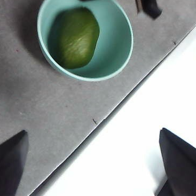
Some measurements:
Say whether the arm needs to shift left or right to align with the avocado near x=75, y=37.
left

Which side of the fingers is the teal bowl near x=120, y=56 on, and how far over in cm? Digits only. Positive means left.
-3.3

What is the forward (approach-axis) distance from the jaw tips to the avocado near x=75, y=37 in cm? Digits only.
19.0

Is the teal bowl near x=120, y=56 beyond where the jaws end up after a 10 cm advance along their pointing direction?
yes

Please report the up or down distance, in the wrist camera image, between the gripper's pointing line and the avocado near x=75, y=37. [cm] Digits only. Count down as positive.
-1.3

